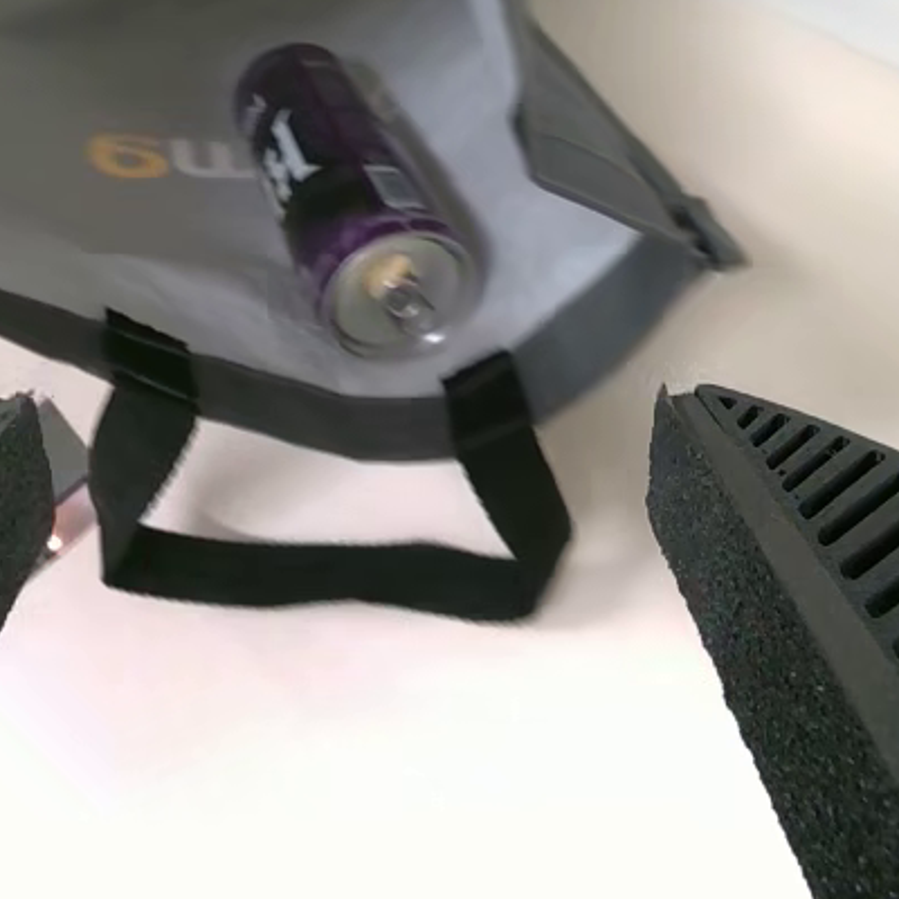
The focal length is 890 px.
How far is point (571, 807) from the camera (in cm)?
27.3
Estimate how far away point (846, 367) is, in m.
0.329
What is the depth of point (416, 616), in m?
0.312
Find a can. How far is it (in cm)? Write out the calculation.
Position in the image: (389, 273)
Opposite edges: (284, 232), (414, 167)
Size in pixels = √((414 − 284)² + (232 − 167)²) = 145 px
Physical size ≈ 5.2 cm
Distance = focal length × physical size ÷ size in pixels = 890 × 5.2 ÷ 145 = 31.9 cm
